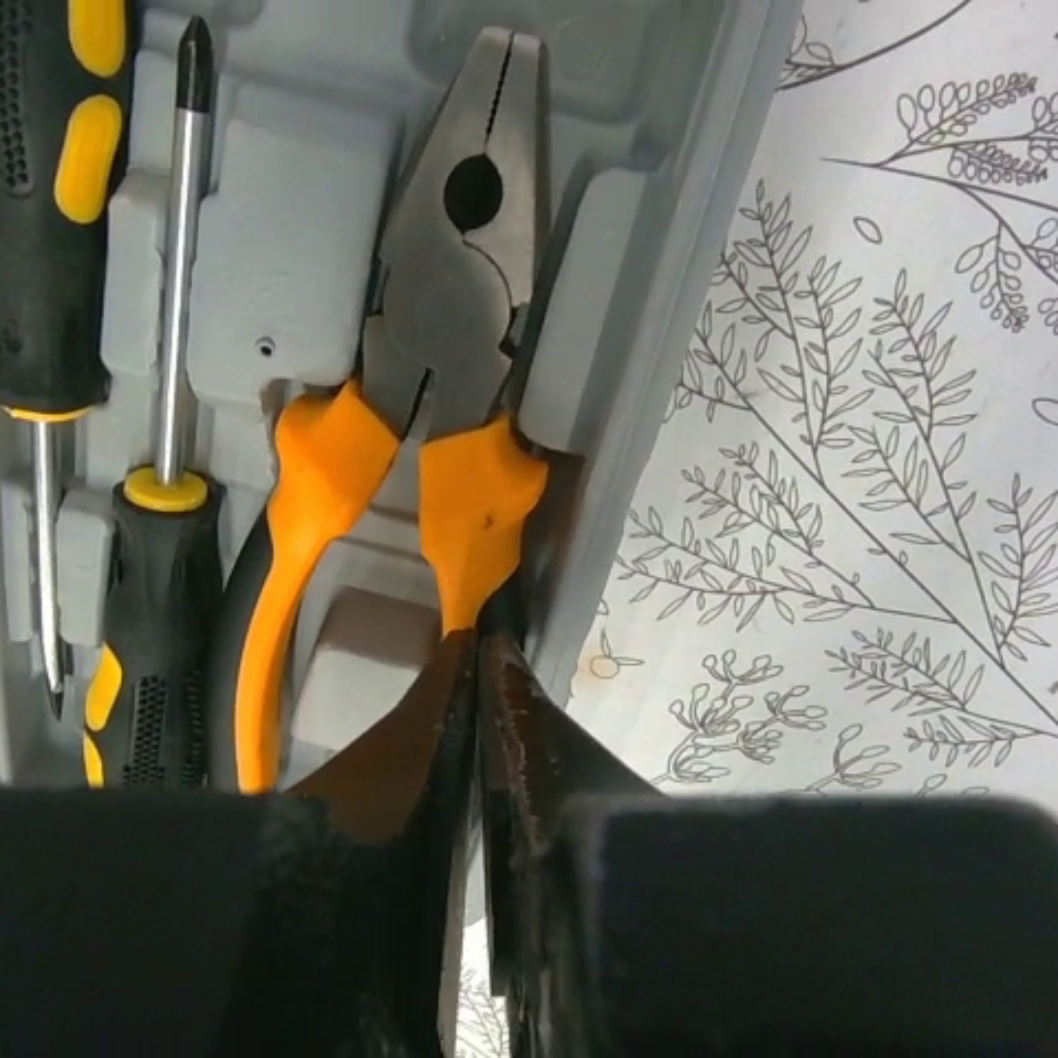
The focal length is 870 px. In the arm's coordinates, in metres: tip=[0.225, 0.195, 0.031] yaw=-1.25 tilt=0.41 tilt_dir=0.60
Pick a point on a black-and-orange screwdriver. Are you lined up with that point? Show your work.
Black-and-orange screwdriver: pixel (29, 71)
Where the gripper would land: (496, 564)
Error right in the image ≈ -0.060 m
Error up in the image ≈ 0.088 m
Image right, in the arm's axes = (cos(yaw), sin(yaw)) = (cos(-1.25), sin(-1.25)) = (0.315, -0.949)
Image up, in the arm's axes = (-sin(yaw), cos(yaw)) = (0.949, 0.315)
Move = error right × image right + error up × image up = -0.060 × (0.315, -0.949) + 0.088 × (0.949, 0.315) = (0.065, 0.085) m
New position = tip + move = (0.225, 0.195) + (0.065, 0.085) = (0.290, 0.280) m
Distance to move = √(0.065² + 0.085²) = 0.107 m
Lined up (within 0.02 m)? 0.107 ≥ 0.02, so no
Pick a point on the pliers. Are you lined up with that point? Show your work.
Pliers: pixel (466, 230)
Where the gripper would land: (496, 564)
Error right in the image ≈ -0.002 m
Error up in the image ≈ 0.067 m
Image right, in the arm's axes = (cos(yaw), sin(yaw)) = (cos(-1.25), sin(-1.25)) = (0.315, -0.949)
Image up, in the arm's axes = (-sin(yaw), cos(yaw)) = (0.949, 0.315)
Move = error right × image right + error up × image up = -0.002 × (0.315, -0.949) + 0.067 × (0.949, 0.315) = (0.063, 0.023) m
New position = tip + move = (0.225, 0.195) + (0.063, 0.023) = (0.288, 0.218) m
Distance to move = √(0.063² + 0.023²) = 0.067 m
Lined up (within 0.02 m)? 0.067 ≥ 0.02, so no
